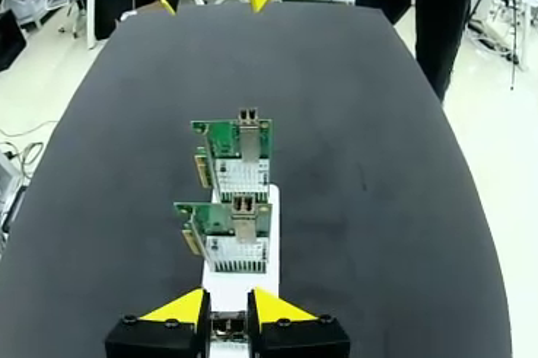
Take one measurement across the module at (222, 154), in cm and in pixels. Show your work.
Physical size ≈ 6.5 cm
Opposite edges: (196, 154), (270, 154)
Size in the image = 270 − 196 = 74 px
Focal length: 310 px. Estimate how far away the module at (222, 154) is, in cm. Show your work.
Distance = focal length × physical size / size in the image = 310 × 6.5 / 74 = 27.2 cm
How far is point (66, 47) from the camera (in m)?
2.268
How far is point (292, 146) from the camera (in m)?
0.409
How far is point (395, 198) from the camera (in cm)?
34.8
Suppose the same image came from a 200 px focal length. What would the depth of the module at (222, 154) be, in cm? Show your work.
Distance = focal length × physical size / size in the image = 200 × 6.5 / 74 = 17.6 cm
